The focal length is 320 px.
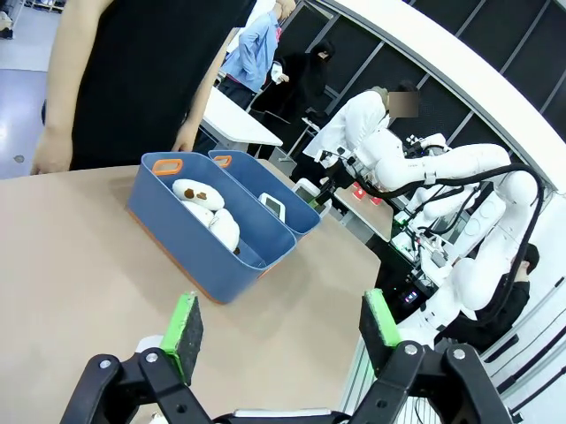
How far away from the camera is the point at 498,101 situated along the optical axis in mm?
3394

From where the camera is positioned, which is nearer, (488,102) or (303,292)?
(303,292)

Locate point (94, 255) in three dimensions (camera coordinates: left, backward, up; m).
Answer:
(0.263, -0.393, -0.054)

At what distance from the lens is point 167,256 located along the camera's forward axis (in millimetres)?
491

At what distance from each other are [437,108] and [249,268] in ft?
14.285

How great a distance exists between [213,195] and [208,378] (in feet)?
1.065

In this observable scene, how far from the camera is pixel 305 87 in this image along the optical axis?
2.982 meters

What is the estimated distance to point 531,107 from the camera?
320.4cm

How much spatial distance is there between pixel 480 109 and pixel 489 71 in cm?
56.2

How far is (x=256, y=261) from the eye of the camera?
2.053ft

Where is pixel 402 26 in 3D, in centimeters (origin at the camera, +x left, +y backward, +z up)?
(-164.9, -364.9, 260.8)

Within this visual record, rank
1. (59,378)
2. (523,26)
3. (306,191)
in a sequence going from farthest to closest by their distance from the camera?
(523,26) > (306,191) > (59,378)

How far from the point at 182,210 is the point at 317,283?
15.29 inches

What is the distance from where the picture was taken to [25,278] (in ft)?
0.950

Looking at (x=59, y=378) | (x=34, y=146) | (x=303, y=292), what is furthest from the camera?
(x=34, y=146)

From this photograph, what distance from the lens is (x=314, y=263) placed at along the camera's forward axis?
78.9 centimetres

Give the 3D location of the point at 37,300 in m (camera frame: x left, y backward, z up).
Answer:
(0.283, -0.284, -0.097)

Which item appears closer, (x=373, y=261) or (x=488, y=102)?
(x=373, y=261)

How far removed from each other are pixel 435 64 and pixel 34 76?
15.118 feet

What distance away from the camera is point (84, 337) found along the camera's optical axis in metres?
0.297

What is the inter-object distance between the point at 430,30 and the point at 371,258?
399.8 centimetres

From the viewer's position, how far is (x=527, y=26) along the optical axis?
293.1 cm

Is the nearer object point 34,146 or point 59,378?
point 59,378
